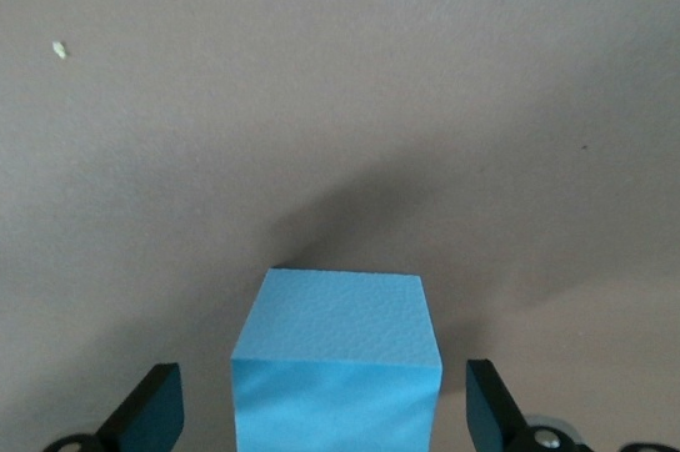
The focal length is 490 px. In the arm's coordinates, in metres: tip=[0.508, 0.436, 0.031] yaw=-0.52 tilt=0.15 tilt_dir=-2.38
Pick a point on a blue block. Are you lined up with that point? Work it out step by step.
Blue block: pixel (335, 381)
Where the gripper would land: (325, 370)
Gap right in the image ≈ 0.007 m
Gap up in the image ≈ 0.017 m (measured parallel to the ground, though from here the point appears below the landing spot)
Image right, in the arm's axes = (cos(yaw), sin(yaw)) = (cos(-0.52), sin(-0.52)) = (0.868, -0.497)
Image up, in the arm's axes = (-sin(yaw), cos(yaw)) = (0.497, 0.868)
Move = gap right * image right + gap up * image up = 0.007 * (0.868, -0.497) + 0.017 * (0.497, 0.868) = (0.015, 0.011) m
New position = tip + move = (0.508, 0.436) + (0.015, 0.011) = (0.523, 0.447) m
Distance to move = sqrt(0.015^2 + 0.011^2) = 0.019 m
Lined up (within 0.02 m)? 0.019 < 0.02, so yes
